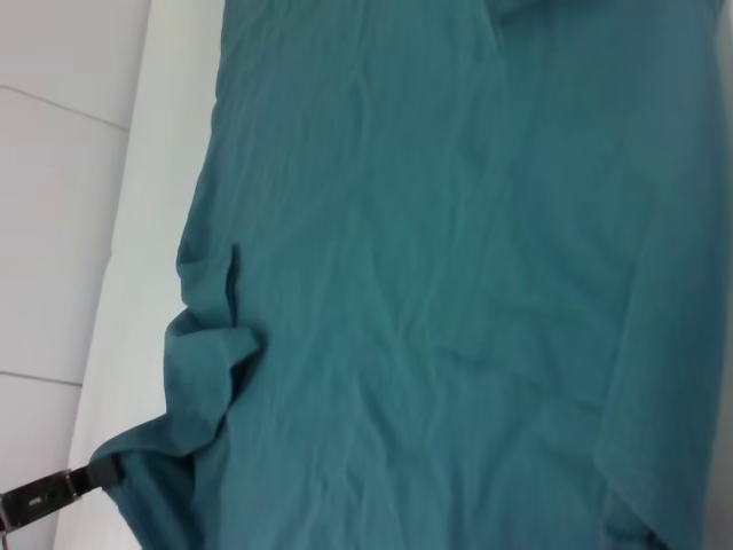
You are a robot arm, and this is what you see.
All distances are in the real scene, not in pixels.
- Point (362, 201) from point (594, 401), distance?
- 0.203m.
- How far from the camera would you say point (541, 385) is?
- 0.259m.
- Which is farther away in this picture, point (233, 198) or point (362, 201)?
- Point (233, 198).
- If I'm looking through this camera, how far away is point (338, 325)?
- 0.391m.
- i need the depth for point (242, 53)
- 0.662m.
